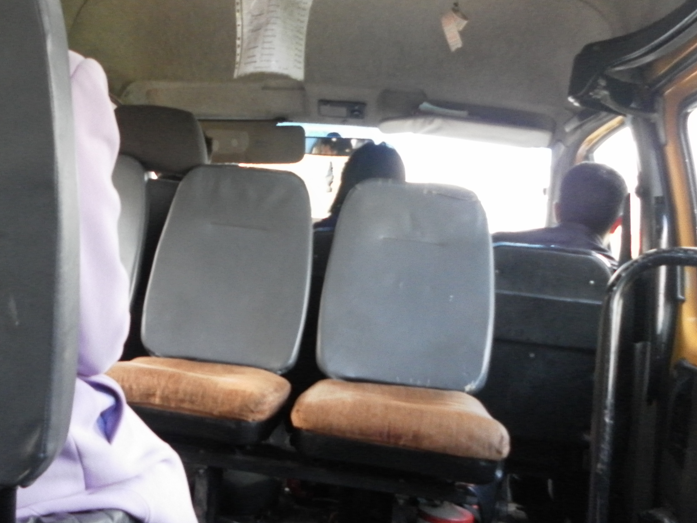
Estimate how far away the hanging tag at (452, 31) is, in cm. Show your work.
Endpoints: (448, 10), (462, 46)
Real size ≈ 11.1 cm
Apparent size = √((462 - 448)² + (46 - 10)²) = 39 px
Focal length ≈ 870 px
Distance = focal length × real size / apparent size = 870 × 11.1 / 39 = 247.6 cm
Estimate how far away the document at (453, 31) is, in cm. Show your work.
Endpoints: (448, 10), (461, 47)
Real size ≈ 11.5 cm
Apparent size = √((461 - 448)² + (47 - 10)²) = 39 px
Distance = focal length × real size / apparent size = 870 × 11.5 / 39 = 256.5 cm
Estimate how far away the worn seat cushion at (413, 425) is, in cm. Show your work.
Endpoints: (295, 402), (508, 433)
Real size ≈ 43.4 cm
Apparent size = √((508 - 295)² + (433 - 402)²) = 215 px
Distance = focal length × real size / apparent size = 870 × 43.4 / 215 = 175.6 cm
